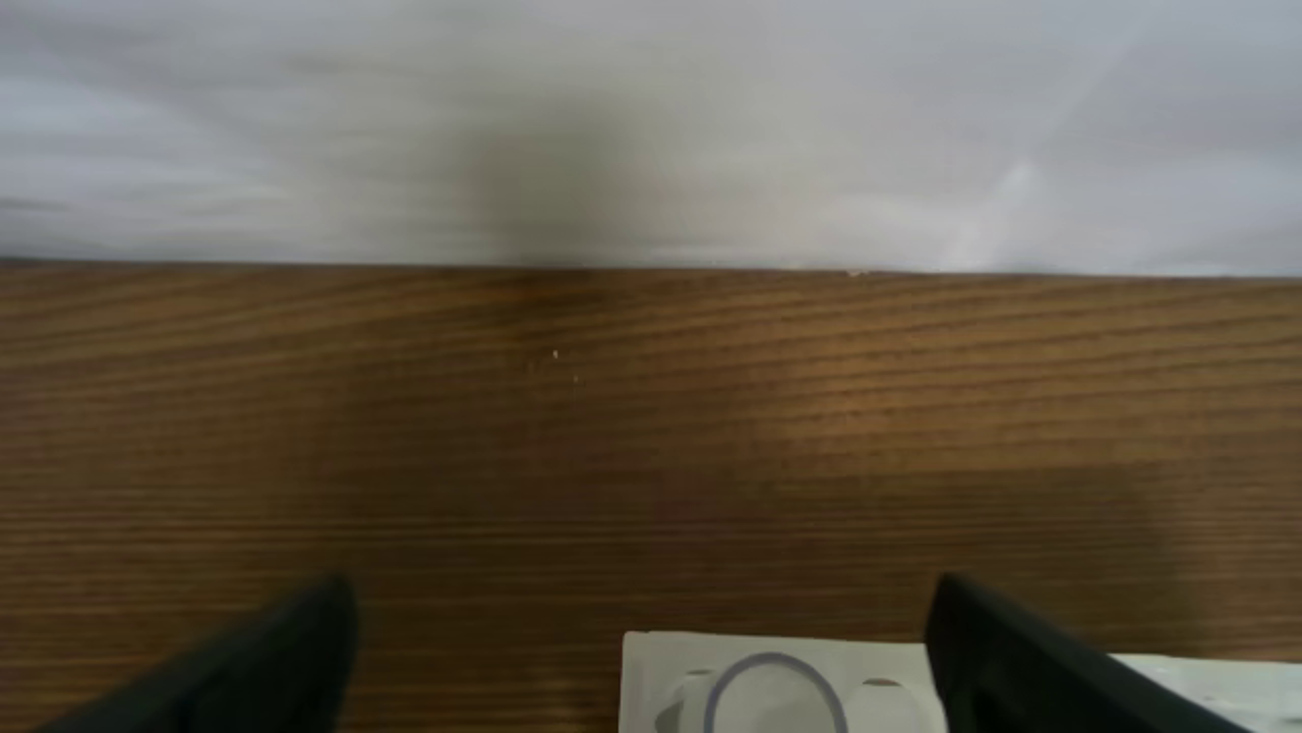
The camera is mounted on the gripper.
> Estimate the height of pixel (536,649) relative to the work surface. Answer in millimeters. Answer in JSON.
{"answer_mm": 0}
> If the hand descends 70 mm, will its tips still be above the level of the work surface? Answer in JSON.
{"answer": true}
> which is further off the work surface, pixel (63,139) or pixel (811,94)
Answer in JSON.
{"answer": "pixel (811,94)"}
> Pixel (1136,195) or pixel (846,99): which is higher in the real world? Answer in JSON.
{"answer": "pixel (846,99)"}
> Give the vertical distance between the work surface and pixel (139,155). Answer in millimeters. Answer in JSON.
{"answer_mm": 56}
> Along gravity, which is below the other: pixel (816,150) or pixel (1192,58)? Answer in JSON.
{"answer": "pixel (816,150)"}
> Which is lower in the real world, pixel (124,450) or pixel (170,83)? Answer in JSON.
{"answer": "pixel (124,450)"}
